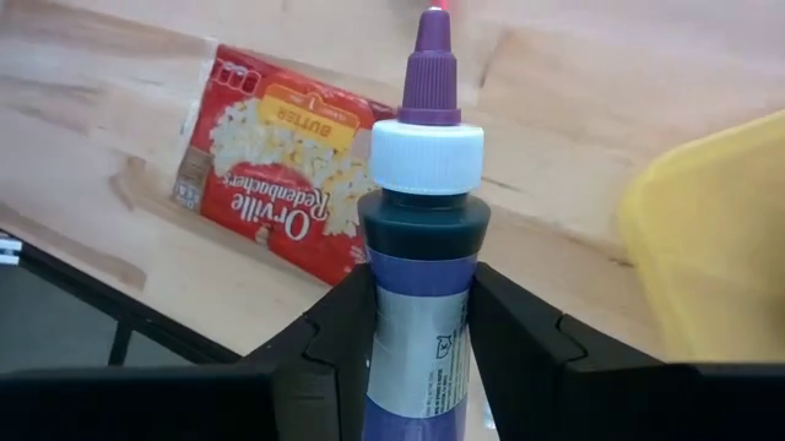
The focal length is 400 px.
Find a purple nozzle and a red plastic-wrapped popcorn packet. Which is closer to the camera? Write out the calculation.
Purple nozzle: pixel (431, 86), depth ≈ 8.8 cm
Red plastic-wrapped popcorn packet: pixel (285, 146), depth ≈ 22.3 cm
Compare the depths: 8.8 < 22.3
Closer: purple nozzle
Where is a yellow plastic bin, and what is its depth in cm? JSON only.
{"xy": [725, 233], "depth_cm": 17.7}
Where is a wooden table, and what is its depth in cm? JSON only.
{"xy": [98, 74], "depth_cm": 29.1}
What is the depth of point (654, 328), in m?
0.185
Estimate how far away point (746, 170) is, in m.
0.175
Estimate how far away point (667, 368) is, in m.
0.038
